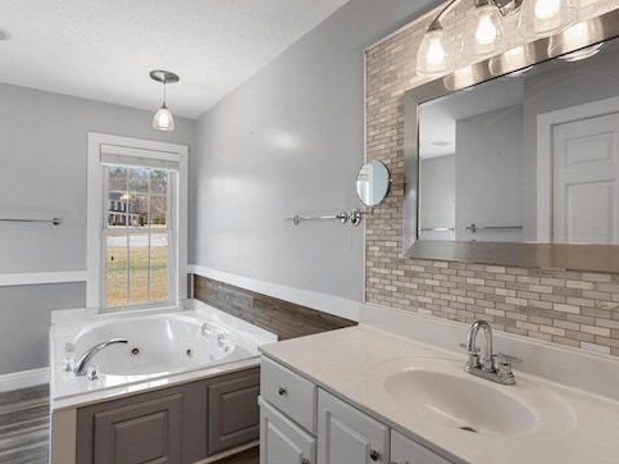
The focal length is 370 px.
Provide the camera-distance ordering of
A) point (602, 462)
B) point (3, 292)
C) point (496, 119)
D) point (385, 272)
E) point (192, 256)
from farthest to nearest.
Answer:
point (192, 256) → point (3, 292) → point (385, 272) → point (496, 119) → point (602, 462)

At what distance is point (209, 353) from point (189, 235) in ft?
4.66

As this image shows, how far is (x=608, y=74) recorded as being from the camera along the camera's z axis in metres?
1.03

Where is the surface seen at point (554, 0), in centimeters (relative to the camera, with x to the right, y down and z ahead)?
(71, -67, 105)

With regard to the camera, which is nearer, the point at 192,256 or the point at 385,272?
the point at 385,272

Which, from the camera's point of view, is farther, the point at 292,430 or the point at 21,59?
the point at 21,59

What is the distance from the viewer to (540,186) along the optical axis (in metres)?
1.19

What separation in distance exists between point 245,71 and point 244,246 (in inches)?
53.2

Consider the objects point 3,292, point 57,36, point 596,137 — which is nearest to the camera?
point 596,137

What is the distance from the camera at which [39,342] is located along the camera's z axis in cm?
337

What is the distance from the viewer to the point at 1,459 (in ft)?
7.48

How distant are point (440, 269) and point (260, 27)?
179 cm

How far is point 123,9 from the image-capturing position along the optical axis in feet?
7.00

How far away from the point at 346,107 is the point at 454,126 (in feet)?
2.30

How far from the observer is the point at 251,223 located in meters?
2.96

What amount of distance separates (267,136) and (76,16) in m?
1.26

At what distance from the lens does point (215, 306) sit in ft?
11.5

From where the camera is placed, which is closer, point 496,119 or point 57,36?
point 496,119

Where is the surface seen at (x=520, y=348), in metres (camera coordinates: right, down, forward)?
(0.71, 0.39, 1.20)

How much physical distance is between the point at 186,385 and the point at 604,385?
1.94 meters

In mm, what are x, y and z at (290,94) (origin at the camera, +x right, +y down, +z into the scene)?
(-120, -909, 2495)

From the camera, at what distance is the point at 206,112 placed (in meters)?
3.80

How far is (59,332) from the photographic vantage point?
3.18m
